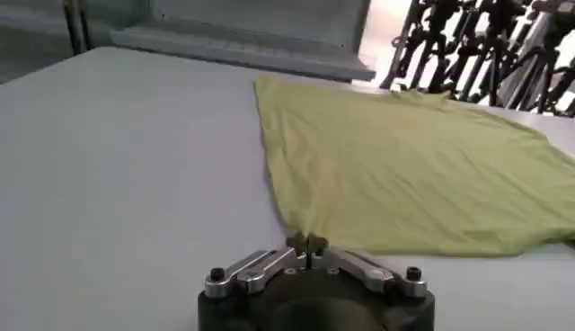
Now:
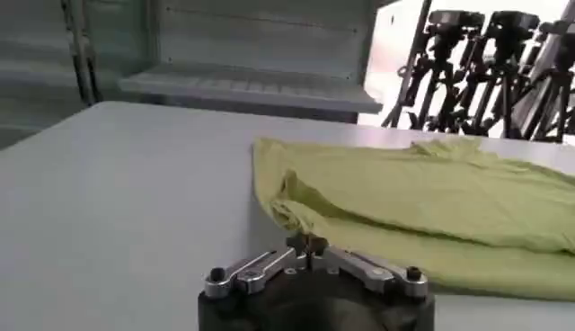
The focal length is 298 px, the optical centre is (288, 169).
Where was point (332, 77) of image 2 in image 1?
[327, 44]
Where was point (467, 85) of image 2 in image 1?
[458, 59]
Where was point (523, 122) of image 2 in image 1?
[508, 100]
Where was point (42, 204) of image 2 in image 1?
[59, 126]
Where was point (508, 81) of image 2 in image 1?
[497, 57]
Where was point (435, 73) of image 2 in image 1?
[428, 44]
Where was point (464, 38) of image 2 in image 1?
[459, 10]
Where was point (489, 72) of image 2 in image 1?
[480, 46]
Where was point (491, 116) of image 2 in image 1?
[478, 92]
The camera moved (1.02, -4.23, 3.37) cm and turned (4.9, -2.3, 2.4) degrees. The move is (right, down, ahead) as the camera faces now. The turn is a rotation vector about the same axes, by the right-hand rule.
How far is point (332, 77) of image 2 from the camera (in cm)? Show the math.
Match in image 1: (327, 44)
Lens distortion: small
Without the rotation = (327, 44) rotated by (-4.9, 2.3, -2.4) degrees = (333, 71)
Shift in y = 71 − 77 = -6 px, too small to triangulate
Depth ≈ 132.5 cm
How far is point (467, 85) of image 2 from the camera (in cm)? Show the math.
Match in image 1: (458, 59)
Lens distortion: small
Without the rotation = (458, 59) rotated by (-4.9, 2.3, -2.4) degrees = (465, 78)
Shift in y = 78 − 85 = -7 px, too small to triangulate
Depth ≈ 116.4 cm
